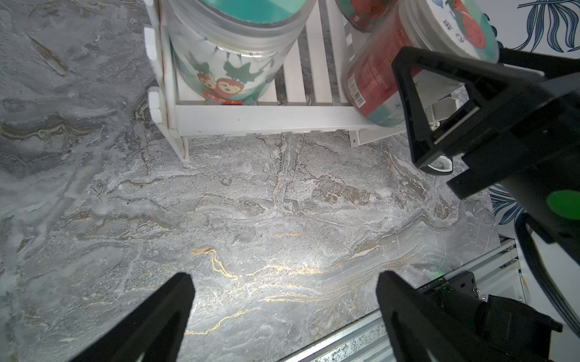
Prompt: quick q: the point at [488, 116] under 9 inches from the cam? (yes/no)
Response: Yes

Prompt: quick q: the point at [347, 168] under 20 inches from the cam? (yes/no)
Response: Yes

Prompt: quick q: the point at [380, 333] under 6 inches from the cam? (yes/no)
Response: No

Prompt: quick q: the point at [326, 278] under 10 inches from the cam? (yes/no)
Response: No

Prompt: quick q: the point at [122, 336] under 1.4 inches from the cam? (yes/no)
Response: No

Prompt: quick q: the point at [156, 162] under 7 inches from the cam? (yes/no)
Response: No

